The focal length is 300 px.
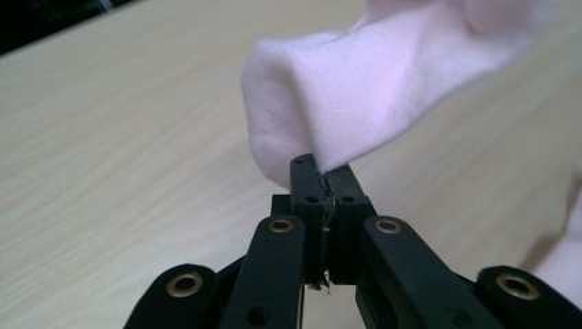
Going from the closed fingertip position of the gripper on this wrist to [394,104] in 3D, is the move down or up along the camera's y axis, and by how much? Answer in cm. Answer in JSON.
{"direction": "up", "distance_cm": 2.7}

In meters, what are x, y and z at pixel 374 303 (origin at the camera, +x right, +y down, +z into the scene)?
(0.020, 0.034, 0.072)

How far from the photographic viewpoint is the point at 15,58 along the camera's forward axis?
13.12 inches

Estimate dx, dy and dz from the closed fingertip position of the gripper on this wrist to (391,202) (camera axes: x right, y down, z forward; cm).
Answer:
(5.6, 1.7, 8.2)

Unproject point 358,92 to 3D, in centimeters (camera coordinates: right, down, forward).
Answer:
(2.2, -2.4, 9.7)

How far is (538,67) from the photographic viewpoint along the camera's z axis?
25.0cm

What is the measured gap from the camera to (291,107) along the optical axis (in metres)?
0.12

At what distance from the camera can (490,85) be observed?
9.60 inches

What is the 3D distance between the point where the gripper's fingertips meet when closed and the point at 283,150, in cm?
2.9

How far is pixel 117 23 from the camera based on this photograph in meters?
0.36

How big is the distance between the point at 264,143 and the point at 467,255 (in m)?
0.14

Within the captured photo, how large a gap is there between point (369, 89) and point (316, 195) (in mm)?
40

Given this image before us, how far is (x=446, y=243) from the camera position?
0.581 ft

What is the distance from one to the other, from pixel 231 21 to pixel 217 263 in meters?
0.27

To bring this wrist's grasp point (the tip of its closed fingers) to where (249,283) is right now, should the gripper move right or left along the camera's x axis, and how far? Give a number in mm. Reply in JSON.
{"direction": "left", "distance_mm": 17}

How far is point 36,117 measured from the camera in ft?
0.91

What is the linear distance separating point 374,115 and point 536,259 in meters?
0.15

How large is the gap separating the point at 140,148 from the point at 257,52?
6.66 inches

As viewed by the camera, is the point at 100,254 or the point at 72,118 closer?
the point at 100,254

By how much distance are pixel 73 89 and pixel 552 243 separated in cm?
40.6

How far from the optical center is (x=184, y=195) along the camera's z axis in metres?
0.21

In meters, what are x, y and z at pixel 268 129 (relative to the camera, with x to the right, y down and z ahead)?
(-0.010, -0.016, 0.134)

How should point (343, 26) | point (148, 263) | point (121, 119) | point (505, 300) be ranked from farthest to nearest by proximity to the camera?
point (343, 26) > point (121, 119) > point (148, 263) > point (505, 300)

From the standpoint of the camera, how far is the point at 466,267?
0.17 metres

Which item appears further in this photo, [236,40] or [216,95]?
[236,40]

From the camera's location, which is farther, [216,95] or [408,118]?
[216,95]

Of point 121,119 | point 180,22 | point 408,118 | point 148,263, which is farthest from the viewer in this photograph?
point 180,22
